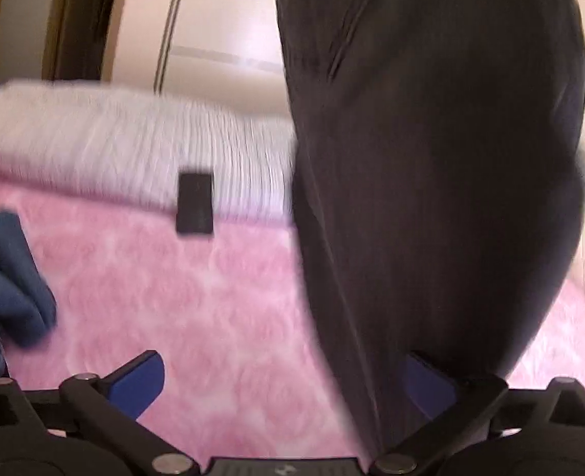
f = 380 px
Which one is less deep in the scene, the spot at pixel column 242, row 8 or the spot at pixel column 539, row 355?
spot at pixel column 539, row 355
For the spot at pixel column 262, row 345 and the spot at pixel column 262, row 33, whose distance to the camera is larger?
spot at pixel column 262, row 33
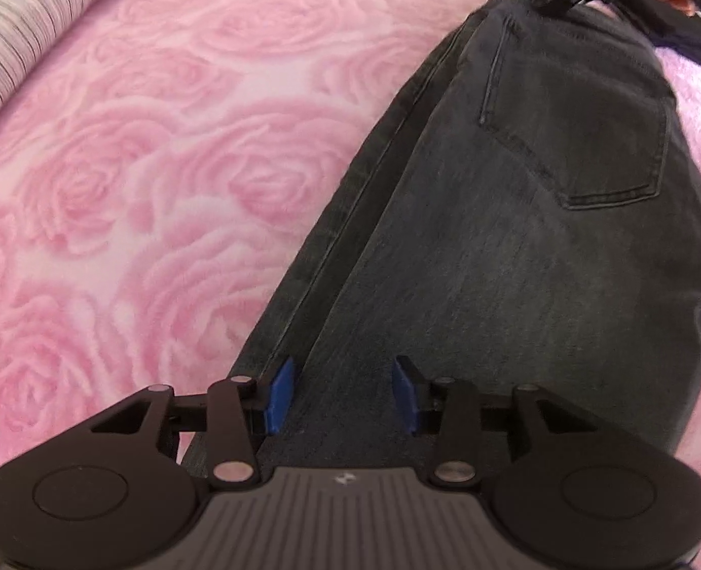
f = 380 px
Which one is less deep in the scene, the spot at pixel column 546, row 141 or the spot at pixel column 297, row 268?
spot at pixel column 297, row 268
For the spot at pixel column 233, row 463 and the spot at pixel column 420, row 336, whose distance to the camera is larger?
spot at pixel column 420, row 336
